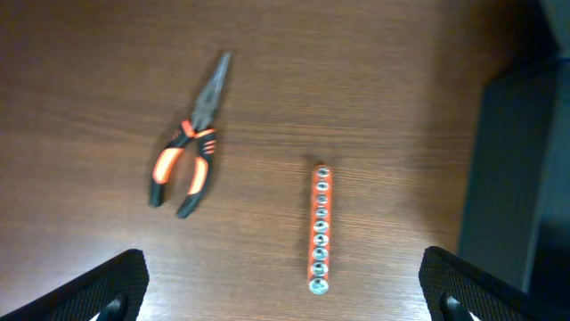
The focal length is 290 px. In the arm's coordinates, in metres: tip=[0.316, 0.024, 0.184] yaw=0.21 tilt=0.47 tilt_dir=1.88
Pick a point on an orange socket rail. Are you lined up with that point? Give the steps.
Orange socket rail: at (321, 191)
Going straight down, the gripper lands at: (294, 196)
Error right in the picture ≈ 0.026 m
Error up in the picture ≈ 0.008 m
Picture right, in the arm's axes = (cos(yaw), sin(yaw)) = (cos(0.21), sin(0.21)) = (0.978, 0.208)
Picture up, in the arm's axes = (-sin(yaw), cos(yaw)) = (-0.208, 0.978)
Move = error right * picture right + error up * picture up = 0.026 * (0.978, 0.208) + 0.008 * (-0.208, 0.978) = (0.024, 0.013) m
Target = tip + move = (0.316, 0.024) + (0.024, 0.013) = (0.340, 0.037) m
Distance to move = sqrt(0.024^2 + 0.013^2) = 0.027 m
Lined up (within 0.02 m)? 0.027 >= 0.02, so no
